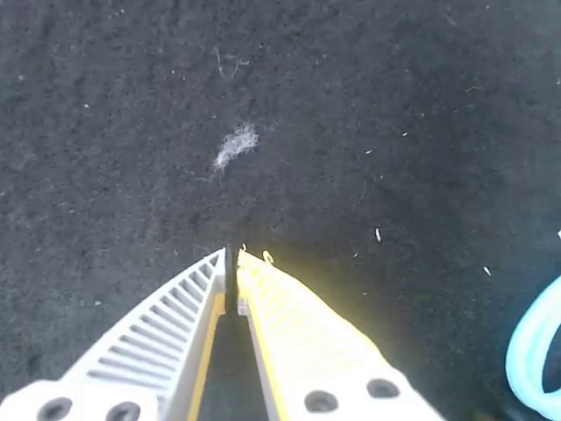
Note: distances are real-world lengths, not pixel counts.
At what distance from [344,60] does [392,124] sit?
28mm

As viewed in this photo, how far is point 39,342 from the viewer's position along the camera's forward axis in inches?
5.10

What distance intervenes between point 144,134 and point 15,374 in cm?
8.8

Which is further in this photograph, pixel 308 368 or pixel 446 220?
pixel 446 220

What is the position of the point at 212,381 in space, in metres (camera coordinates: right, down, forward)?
(-0.018, 0.055, 0.126)

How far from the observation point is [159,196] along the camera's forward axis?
135 millimetres

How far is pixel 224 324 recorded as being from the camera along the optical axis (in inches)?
4.96

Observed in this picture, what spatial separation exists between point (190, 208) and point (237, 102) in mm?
40

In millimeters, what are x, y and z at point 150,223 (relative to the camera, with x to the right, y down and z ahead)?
(-41, 6, 134)

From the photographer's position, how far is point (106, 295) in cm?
13.2

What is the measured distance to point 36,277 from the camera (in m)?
0.131

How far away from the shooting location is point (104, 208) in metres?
0.135

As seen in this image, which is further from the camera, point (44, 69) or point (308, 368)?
point (44, 69)

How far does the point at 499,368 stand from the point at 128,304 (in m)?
0.126

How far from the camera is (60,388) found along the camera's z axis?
72mm

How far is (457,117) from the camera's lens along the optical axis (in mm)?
141

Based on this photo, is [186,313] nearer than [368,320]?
Yes

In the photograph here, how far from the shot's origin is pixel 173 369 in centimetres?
8.1

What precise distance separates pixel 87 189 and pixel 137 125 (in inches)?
1.08

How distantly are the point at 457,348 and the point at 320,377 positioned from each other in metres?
0.080

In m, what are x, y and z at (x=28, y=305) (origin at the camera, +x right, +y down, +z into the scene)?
(-0.079, 0.033, 0.130)
